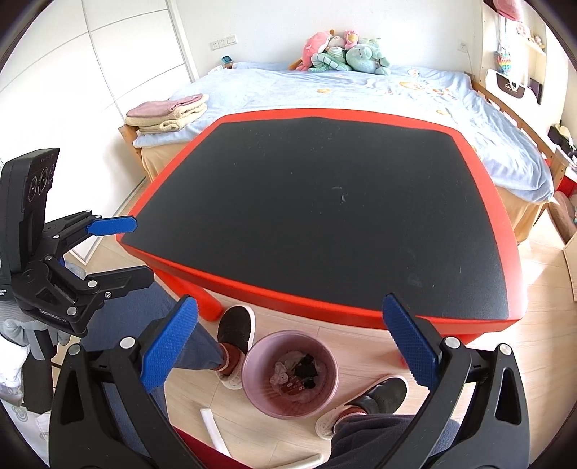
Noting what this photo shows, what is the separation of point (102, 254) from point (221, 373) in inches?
44.60

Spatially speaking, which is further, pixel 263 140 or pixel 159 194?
pixel 263 140

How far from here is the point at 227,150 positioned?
18.43 inches

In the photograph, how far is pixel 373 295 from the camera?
0.724ft

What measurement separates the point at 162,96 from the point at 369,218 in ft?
6.275

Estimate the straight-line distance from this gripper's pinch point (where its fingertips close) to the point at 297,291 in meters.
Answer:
0.114

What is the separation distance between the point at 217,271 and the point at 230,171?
0.717 feet

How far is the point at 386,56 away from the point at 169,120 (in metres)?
1.233

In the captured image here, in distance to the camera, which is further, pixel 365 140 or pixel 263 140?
pixel 263 140

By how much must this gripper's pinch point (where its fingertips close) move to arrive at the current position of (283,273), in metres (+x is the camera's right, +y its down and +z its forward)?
(-0.006, 0.009, 0.127)

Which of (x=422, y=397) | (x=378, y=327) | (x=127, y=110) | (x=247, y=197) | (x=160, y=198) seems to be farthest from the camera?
(x=127, y=110)

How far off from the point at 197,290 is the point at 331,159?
0.516 metres

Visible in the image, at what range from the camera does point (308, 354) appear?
0.569 metres

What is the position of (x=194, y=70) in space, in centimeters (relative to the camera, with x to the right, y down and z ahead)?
(-86.1, -151.5, 151.0)

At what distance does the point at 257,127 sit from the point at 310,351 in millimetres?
608

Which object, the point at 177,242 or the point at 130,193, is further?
the point at 130,193

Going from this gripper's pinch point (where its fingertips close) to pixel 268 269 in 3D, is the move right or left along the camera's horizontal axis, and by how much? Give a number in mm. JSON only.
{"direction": "left", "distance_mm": 24}

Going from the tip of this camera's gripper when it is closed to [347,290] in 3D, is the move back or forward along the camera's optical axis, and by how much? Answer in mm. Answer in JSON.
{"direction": "forward", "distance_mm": 101}

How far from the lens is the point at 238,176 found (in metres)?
0.392

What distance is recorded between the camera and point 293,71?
3.880 feet

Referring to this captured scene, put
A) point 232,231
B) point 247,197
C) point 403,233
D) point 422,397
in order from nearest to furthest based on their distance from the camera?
point 403,233 → point 232,231 → point 247,197 → point 422,397

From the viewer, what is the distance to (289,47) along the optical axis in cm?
123.7

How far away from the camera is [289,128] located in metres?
0.485

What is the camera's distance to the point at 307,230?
291 mm

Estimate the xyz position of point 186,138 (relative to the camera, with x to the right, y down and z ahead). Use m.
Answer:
(-0.395, -0.374, 0.750)

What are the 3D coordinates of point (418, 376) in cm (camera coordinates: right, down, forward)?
(5.2, 5.7, 6.3)

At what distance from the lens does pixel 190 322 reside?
97 millimetres
